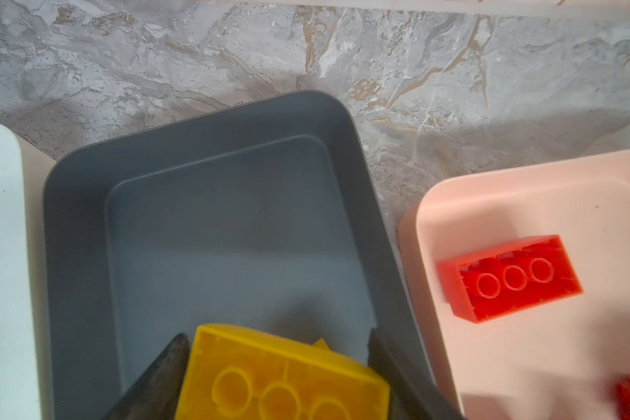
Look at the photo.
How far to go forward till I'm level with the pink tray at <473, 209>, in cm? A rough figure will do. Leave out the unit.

9

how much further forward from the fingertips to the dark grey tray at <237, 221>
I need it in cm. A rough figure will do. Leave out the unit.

9

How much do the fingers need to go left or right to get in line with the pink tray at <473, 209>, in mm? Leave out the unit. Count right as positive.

135

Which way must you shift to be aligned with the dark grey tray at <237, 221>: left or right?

left

